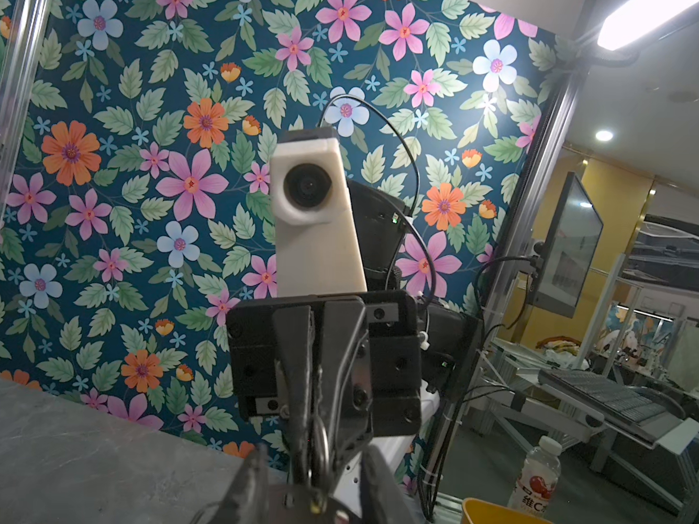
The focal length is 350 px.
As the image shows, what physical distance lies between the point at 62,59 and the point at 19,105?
11.7cm

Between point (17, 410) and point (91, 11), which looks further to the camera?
point (91, 11)

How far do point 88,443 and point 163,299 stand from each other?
267mm

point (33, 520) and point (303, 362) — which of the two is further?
point (33, 520)

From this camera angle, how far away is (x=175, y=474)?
574 mm

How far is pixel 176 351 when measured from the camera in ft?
2.347

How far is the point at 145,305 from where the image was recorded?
700mm

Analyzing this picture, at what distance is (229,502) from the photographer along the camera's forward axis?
0.226 ft

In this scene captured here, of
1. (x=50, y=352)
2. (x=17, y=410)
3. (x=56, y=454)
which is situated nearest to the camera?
(x=56, y=454)

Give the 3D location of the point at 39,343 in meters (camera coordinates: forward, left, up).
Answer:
(0.679, 0.656, -0.161)

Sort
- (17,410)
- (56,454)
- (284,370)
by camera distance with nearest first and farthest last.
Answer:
(284,370) → (56,454) → (17,410)

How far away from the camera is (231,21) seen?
0.659 m

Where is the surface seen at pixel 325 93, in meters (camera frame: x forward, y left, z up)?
(0.689, 0.051, 0.306)

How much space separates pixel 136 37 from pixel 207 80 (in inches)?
6.08

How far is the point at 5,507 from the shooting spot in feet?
1.353

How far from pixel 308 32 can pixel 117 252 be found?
1.838ft

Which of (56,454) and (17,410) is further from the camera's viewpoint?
(17,410)

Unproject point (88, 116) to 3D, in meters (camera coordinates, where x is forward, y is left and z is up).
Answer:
(0.652, 0.519, 0.270)

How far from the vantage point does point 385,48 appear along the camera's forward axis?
2.260ft

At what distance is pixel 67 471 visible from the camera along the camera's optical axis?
49.5 cm

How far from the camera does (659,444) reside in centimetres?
48.4

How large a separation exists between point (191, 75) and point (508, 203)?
2.201 ft

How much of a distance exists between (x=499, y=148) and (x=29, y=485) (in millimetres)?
943
